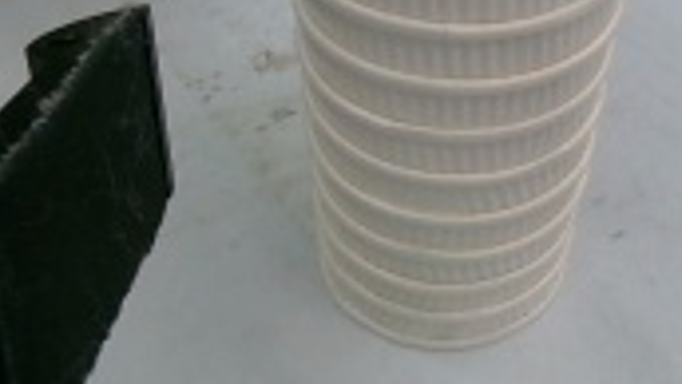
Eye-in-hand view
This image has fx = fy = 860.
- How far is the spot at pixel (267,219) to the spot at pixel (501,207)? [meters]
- Looks like 0.102 meters.
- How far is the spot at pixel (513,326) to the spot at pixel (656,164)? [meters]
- Looks like 0.088 meters.
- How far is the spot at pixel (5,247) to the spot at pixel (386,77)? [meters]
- Looks like 0.116 meters.
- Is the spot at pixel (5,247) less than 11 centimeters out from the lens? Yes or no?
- Yes.
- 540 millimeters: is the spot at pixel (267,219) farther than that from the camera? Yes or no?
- No.
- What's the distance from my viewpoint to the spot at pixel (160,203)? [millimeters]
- The spot at pixel (160,203) sits about 110 millimeters away.
